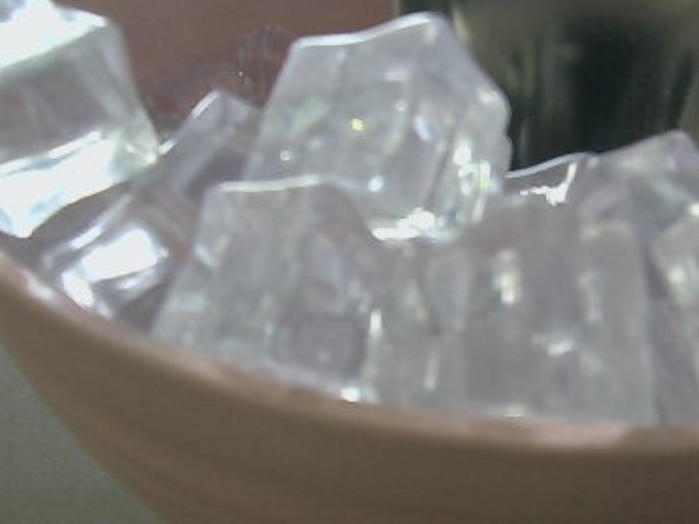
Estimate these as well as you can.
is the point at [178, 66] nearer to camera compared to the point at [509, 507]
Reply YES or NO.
NO.
